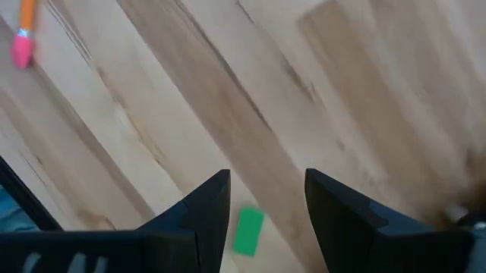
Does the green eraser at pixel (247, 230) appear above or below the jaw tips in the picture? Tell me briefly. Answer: The green eraser at pixel (247, 230) appears below the jaw tips in the picture.
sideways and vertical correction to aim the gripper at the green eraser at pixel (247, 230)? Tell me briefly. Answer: Move the gripper 1.1 centimetres to the left and 9.5 centimetres down.
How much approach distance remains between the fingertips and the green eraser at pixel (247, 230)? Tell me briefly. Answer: Estimated 7.5 centimetres.
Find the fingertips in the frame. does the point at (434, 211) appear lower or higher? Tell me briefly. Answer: In the frame, the point at (434, 211) appears lower than the fingertips.
